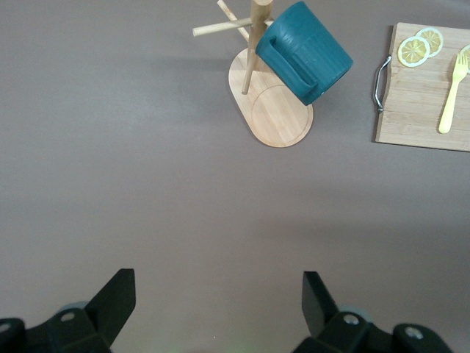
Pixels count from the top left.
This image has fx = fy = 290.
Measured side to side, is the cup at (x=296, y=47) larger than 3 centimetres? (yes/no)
Yes.

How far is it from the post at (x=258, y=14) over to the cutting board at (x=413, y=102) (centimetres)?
About 42.9 centimetres.

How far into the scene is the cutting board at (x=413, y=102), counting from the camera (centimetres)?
Approximately 58.6 centimetres.

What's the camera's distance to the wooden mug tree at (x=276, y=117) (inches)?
Its depth is about 23.6 inches.

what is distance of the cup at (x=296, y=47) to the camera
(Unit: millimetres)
I'd estimate 279 millimetres.

